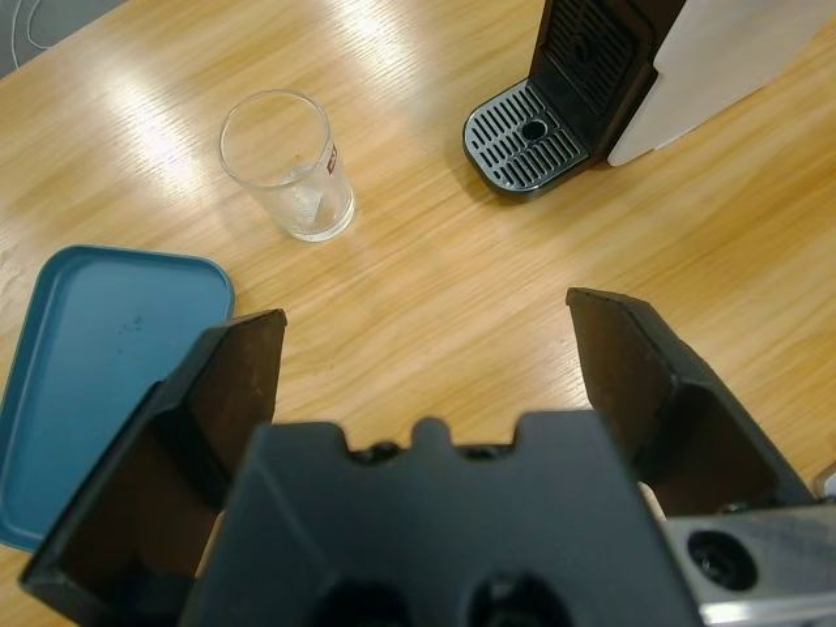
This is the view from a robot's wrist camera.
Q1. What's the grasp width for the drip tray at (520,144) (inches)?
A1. 3.0 inches

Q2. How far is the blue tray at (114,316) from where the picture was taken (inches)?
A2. 12.3 inches

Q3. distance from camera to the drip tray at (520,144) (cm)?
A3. 29.9 centimetres

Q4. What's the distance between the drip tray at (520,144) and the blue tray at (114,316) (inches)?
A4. 13.9 inches

